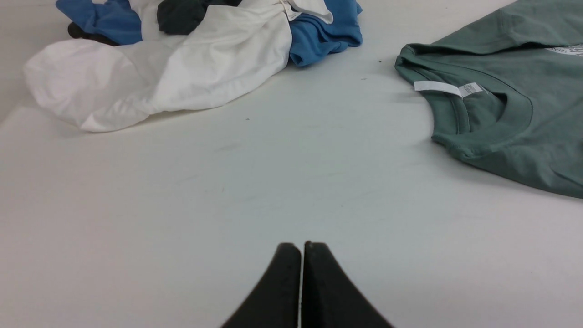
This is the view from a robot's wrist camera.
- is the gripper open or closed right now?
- The gripper looks closed, with its two fingers together.
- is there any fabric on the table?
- Yes, there is.
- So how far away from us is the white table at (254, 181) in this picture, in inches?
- 13.6 inches
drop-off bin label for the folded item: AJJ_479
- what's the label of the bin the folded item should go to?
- The folded item should go to the bin labelled AJJ_479.
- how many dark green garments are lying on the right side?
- There is one dark green garment on the right.
